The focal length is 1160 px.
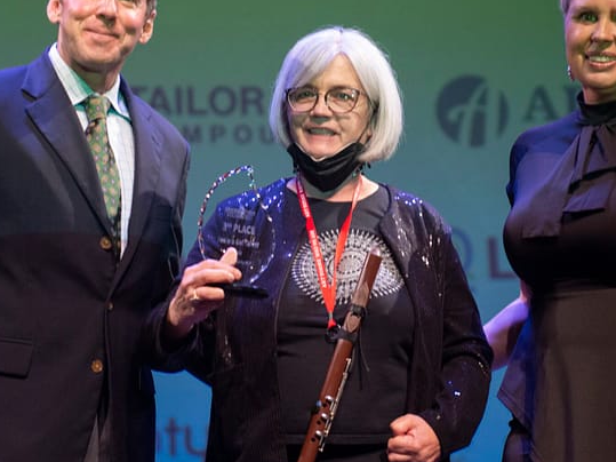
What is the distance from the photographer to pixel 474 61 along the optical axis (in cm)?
409

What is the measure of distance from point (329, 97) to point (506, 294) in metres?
1.81

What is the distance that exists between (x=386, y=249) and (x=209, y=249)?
37 centimetres

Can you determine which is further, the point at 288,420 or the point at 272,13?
the point at 272,13

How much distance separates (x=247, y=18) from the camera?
13.2 ft

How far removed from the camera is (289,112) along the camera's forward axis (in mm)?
2463

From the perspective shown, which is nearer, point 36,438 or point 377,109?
point 36,438

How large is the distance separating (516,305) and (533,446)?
45cm

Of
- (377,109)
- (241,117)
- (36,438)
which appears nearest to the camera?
(36,438)

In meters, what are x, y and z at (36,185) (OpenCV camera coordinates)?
(-0.50, -0.08, 2.15)

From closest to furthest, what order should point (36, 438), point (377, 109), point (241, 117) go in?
point (36, 438) → point (377, 109) → point (241, 117)

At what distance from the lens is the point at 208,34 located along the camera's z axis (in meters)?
4.02

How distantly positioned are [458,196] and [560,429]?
198 centimetres

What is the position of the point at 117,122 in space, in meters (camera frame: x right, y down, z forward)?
(-0.38, -0.22, 2.33)

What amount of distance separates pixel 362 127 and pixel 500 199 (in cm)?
174

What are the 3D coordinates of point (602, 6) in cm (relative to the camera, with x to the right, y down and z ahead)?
(57, -43, 224)

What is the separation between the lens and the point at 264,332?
7.31ft

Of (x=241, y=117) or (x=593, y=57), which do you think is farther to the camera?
(x=241, y=117)

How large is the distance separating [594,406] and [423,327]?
359mm

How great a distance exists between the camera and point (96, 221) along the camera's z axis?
217 centimetres

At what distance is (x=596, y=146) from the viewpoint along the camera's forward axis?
2.21m

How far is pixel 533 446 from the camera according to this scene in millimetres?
2149

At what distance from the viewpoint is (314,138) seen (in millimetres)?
2406
